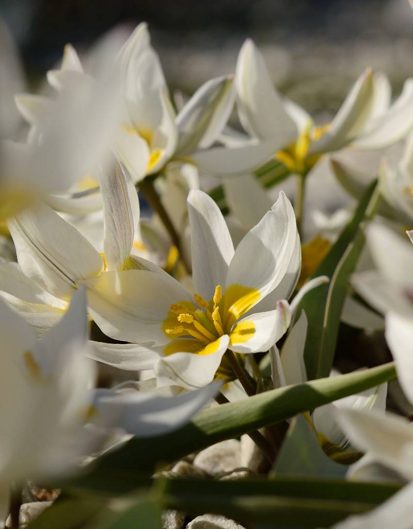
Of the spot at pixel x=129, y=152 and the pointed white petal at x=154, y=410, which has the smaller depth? pointed white petal at x=154, y=410
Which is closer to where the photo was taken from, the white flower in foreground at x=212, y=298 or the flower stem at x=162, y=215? white flower in foreground
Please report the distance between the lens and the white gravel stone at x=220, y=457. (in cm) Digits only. 31.0
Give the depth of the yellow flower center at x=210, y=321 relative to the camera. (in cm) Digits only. 25.4
